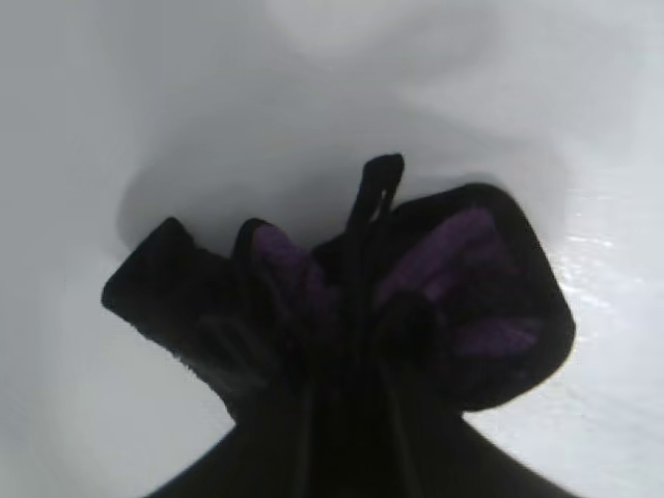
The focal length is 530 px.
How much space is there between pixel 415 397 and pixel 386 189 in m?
0.064

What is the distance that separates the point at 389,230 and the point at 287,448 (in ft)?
0.232

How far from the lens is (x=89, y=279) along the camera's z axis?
159 millimetres

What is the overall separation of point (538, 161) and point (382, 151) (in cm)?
4.0

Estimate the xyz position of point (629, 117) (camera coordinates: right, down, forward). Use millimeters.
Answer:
(72, -29, 131)

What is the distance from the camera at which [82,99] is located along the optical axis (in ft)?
0.472

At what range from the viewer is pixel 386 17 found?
13.0 cm

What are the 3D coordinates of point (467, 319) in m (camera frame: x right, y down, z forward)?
(0.032, 0.020, 0.128)

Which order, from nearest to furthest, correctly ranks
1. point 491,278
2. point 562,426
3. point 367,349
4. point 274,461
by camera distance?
point 274,461
point 367,349
point 491,278
point 562,426

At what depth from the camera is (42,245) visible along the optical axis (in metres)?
0.157

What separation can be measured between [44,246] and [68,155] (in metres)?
0.029

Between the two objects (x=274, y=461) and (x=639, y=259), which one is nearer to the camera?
(x=274, y=461)

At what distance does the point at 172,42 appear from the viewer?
0.450 ft

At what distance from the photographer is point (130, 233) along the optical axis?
0.503ft

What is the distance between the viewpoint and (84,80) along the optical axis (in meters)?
0.142

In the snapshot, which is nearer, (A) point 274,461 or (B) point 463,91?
(A) point 274,461

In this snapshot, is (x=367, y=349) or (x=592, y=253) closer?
(x=367, y=349)

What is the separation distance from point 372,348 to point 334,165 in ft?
0.176

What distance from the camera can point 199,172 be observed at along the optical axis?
5.75 inches

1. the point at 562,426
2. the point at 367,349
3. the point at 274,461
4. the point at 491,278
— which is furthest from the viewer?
the point at 562,426

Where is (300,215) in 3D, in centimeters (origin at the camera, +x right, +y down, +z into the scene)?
(-1.0, -0.6, 14.6)

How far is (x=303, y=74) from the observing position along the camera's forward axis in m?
0.136

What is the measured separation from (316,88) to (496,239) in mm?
60
